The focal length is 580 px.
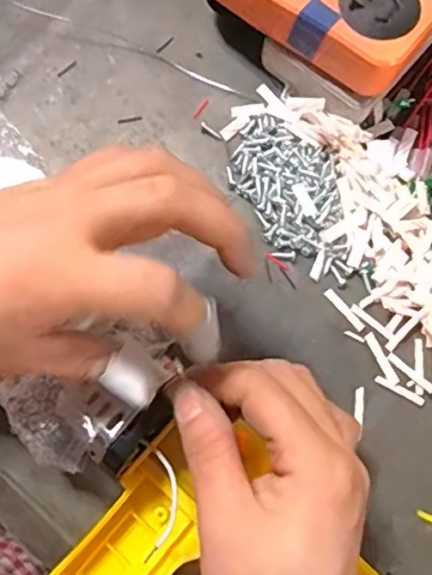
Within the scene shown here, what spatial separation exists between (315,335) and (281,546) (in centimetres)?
14.3

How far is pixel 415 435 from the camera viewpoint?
1.036 feet

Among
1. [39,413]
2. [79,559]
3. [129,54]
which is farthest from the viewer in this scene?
[129,54]

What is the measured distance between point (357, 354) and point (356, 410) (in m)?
0.030

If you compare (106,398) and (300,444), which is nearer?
(300,444)

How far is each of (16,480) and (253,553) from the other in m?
0.154

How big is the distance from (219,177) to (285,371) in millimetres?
142

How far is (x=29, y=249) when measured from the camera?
19.4cm

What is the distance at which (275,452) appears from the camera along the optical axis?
0.215 meters

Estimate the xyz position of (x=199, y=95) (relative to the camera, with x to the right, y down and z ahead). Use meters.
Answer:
(-0.010, -0.118, 0.352)

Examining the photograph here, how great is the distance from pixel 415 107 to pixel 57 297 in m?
0.259

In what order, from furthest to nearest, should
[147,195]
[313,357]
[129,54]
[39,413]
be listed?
[129,54] > [313,357] > [39,413] > [147,195]

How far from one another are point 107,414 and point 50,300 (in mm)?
89

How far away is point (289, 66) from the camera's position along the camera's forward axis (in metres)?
0.336

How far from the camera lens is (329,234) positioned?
1.080ft

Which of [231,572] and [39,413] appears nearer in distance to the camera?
[231,572]

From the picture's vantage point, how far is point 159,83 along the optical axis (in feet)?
1.157

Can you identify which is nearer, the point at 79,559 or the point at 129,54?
the point at 79,559

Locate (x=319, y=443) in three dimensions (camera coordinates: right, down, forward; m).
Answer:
(0.037, 0.056, 0.213)

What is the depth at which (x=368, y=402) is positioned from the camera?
31.6 centimetres

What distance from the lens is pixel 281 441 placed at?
21.4 cm

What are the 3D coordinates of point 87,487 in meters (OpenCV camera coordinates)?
(-0.066, 0.102, 0.302)

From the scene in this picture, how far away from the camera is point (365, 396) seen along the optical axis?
31.7cm
